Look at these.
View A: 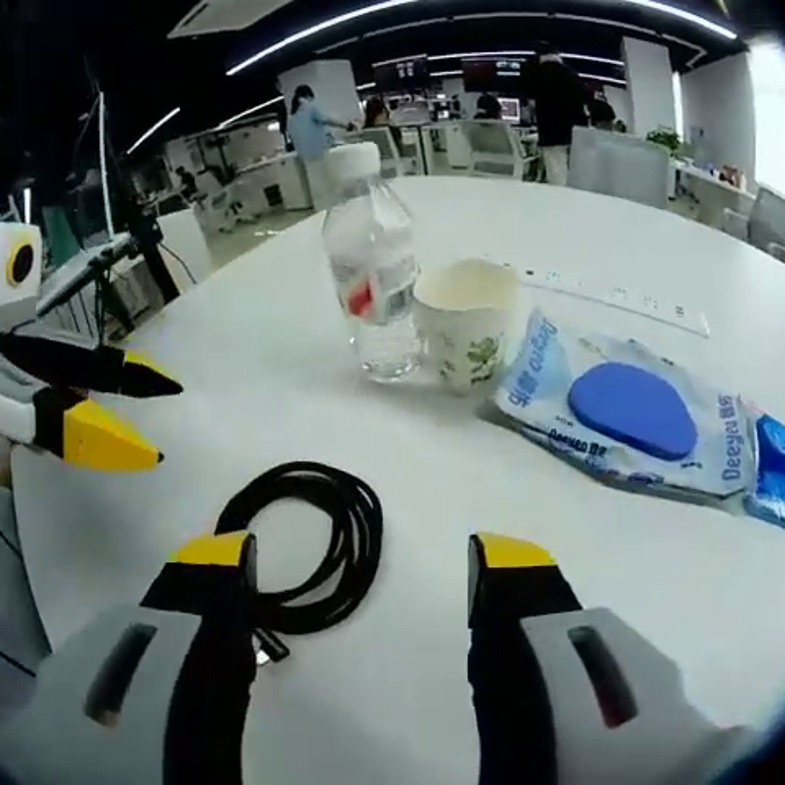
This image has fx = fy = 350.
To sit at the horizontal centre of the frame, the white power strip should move left.
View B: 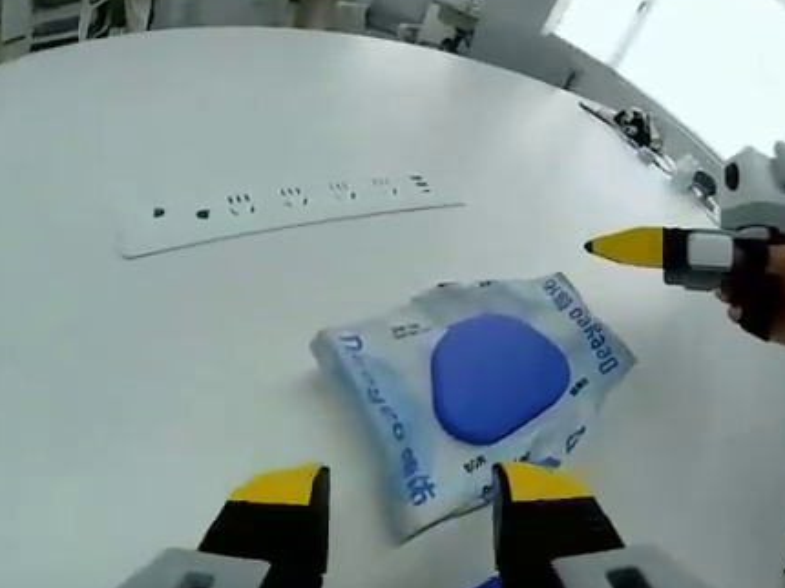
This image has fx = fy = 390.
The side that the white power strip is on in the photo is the left.
